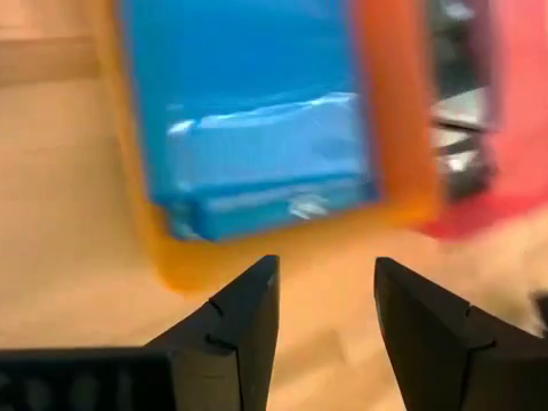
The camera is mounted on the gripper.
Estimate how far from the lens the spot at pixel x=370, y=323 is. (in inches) about 12.0 inches
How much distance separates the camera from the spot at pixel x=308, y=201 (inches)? about 9.4 inches
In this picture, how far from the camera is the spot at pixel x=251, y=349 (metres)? about 0.068 metres
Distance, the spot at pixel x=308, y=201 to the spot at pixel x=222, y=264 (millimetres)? about 69 millimetres
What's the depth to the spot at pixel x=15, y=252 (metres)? about 0.189 metres
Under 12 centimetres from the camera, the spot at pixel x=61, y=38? no
